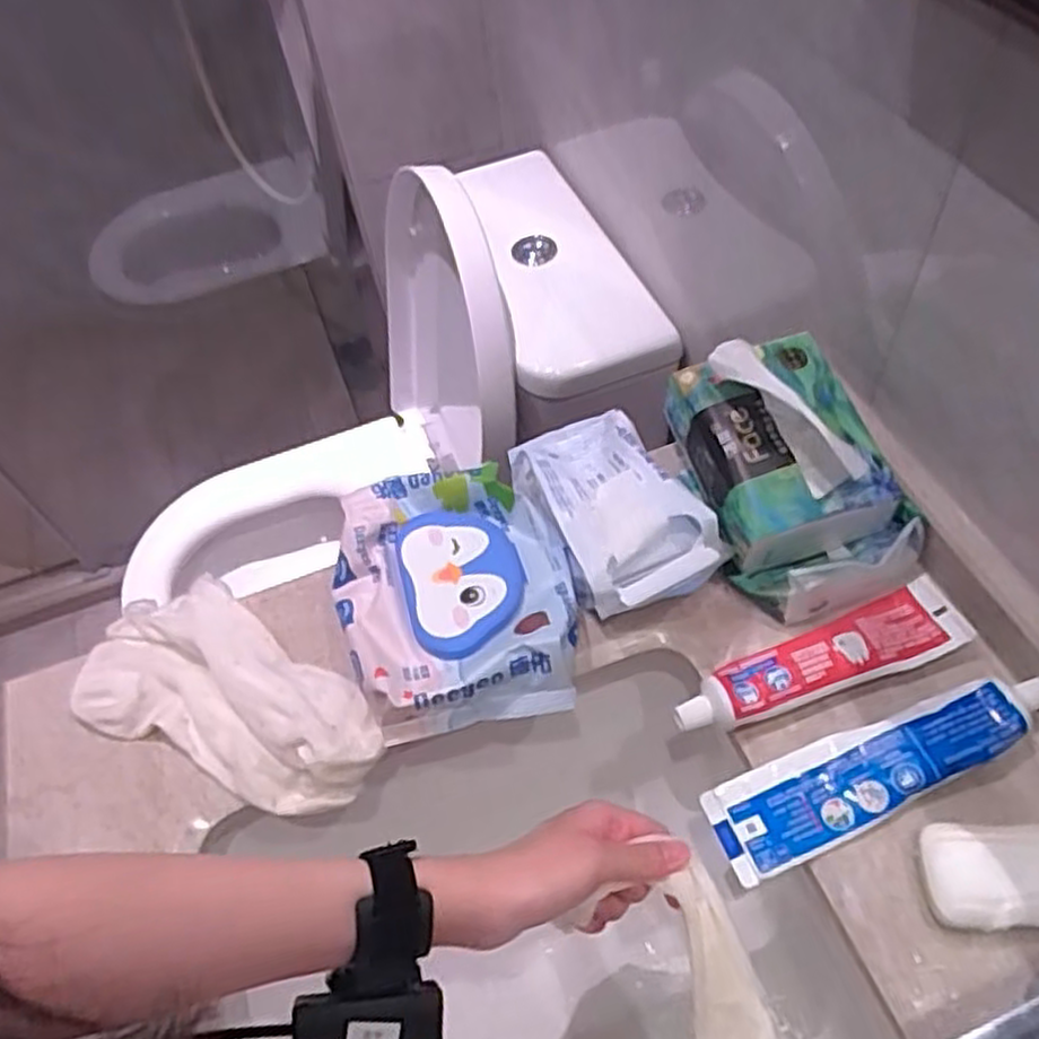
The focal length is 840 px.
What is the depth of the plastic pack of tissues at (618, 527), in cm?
54.1
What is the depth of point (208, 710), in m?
0.49
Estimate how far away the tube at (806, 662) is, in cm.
49.5
